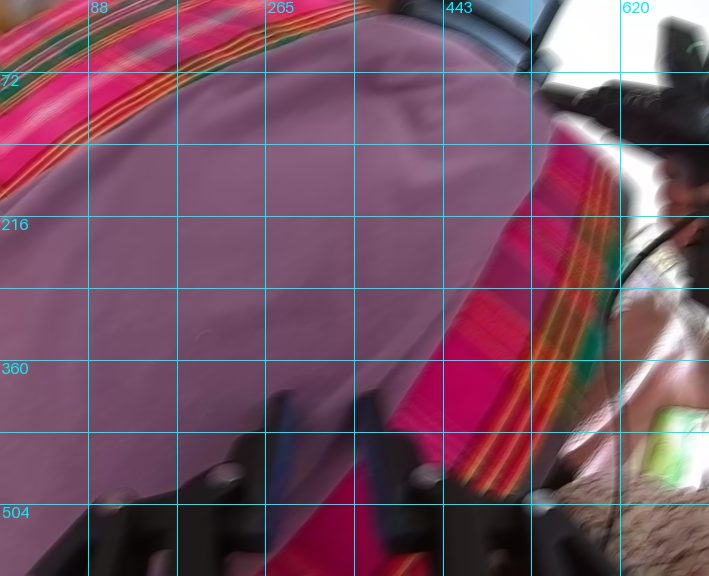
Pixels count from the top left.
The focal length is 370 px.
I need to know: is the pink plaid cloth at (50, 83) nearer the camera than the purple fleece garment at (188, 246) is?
No.

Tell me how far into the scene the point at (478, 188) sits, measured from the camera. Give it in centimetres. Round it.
18 cm.

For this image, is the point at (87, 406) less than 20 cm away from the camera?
Yes.

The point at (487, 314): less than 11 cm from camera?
No.

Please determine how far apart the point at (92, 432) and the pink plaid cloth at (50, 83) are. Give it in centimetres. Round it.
29 cm.

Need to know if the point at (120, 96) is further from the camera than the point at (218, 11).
No.

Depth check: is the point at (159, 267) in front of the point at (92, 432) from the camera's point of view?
No.

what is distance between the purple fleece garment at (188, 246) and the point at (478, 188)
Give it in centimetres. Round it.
14 cm.

